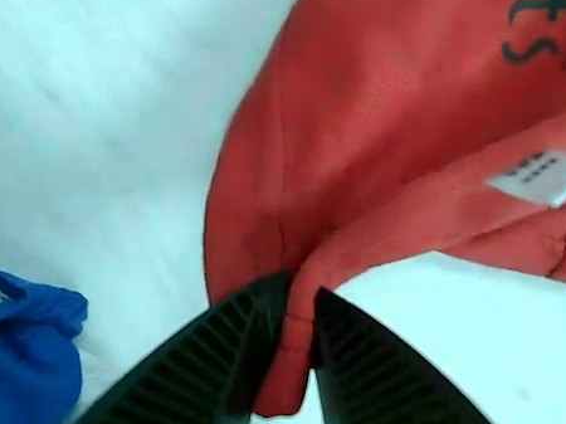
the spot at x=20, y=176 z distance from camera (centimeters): 20.0
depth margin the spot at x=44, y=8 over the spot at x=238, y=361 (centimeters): 7.7
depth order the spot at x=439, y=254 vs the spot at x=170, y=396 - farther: spot at x=439, y=254
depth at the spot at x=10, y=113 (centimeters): 19.3
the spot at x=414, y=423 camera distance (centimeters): 8.7
